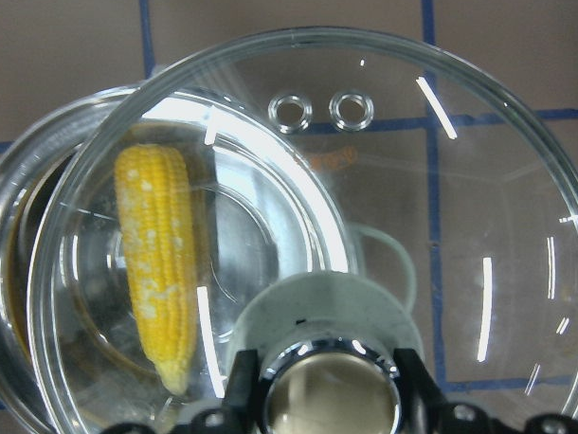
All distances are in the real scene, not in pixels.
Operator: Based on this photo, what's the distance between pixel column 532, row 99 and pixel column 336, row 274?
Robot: I get 31.3 centimetres.
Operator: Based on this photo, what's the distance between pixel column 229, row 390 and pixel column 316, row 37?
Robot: I get 13.8 centimetres.
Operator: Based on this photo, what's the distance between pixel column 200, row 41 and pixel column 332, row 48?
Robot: I get 23.3 centimetres.
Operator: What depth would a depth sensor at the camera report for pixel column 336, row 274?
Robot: About 15.8 centimetres from the camera.
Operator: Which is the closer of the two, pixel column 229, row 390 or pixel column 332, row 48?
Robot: Pixel column 229, row 390 sits closer.
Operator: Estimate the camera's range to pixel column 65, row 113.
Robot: I'd say 26.1 centimetres.
